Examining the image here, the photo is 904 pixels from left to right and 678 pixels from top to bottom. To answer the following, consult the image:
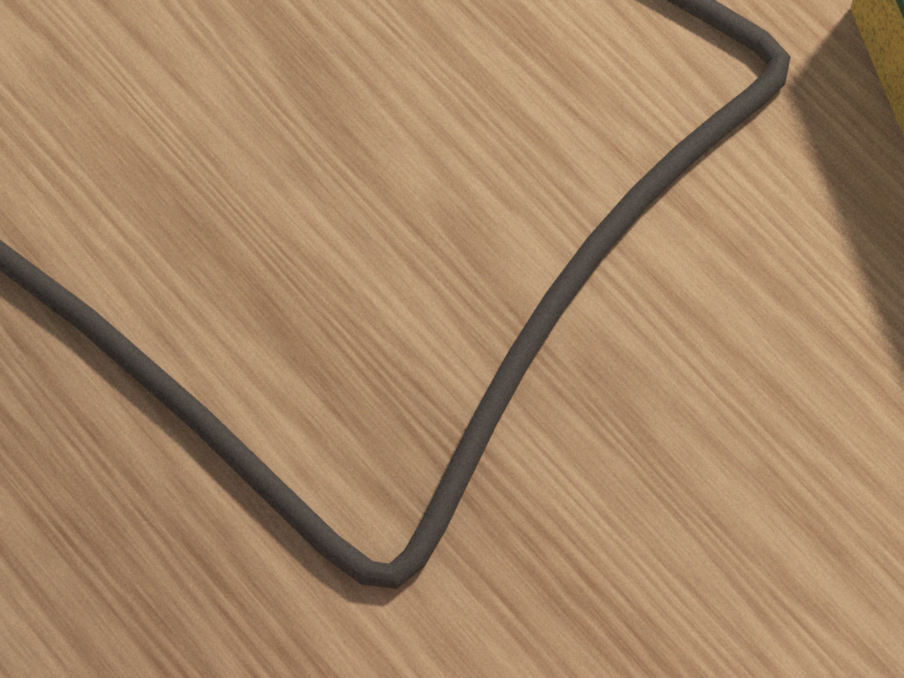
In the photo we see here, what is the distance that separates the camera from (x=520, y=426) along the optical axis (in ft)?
1.856

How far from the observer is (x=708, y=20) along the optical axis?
609mm

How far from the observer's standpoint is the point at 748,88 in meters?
0.599

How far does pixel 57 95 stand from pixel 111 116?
1.5cm

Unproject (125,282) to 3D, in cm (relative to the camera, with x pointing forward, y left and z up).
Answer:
(58.0, 8.0, 1.4)

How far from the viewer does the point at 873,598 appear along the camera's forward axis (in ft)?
1.801

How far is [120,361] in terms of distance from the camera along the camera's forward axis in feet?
1.859

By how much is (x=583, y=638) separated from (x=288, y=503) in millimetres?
75

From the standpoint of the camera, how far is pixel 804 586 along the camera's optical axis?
55.0 centimetres

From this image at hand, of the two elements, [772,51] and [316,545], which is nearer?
[316,545]

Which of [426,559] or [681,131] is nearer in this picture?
[426,559]

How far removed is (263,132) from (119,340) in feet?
0.226

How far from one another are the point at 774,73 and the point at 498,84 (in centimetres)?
7.1

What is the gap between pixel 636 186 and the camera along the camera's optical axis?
1.925 feet

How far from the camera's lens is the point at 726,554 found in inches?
21.77

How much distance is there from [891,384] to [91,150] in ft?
0.682

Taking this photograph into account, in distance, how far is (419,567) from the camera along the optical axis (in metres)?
0.547

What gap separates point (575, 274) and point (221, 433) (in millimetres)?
95

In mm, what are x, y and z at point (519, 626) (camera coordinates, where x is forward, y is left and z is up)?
(545, -16, -67)

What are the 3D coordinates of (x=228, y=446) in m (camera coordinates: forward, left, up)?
(0.556, 0.053, -0.025)

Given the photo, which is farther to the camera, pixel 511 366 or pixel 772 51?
pixel 772 51
